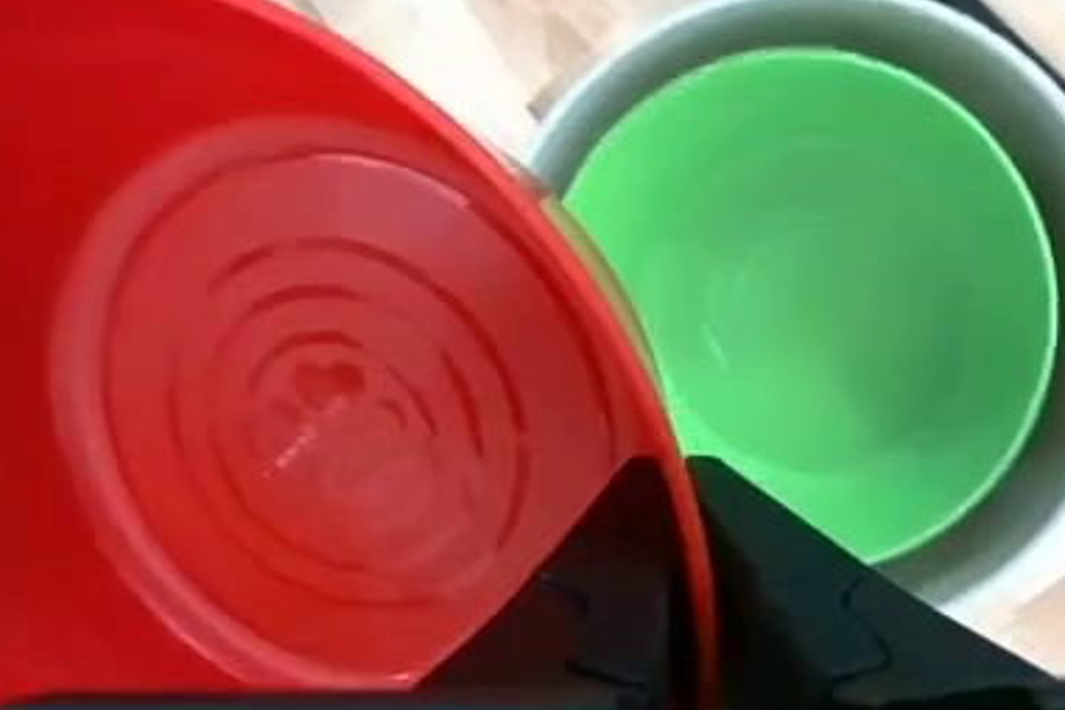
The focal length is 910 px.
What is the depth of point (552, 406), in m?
0.13
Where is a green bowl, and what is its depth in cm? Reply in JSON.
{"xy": [798, 202], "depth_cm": 25.0}
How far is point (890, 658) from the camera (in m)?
0.06
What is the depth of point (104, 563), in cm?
14.1
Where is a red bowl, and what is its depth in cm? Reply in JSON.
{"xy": [191, 401], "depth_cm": 14.0}
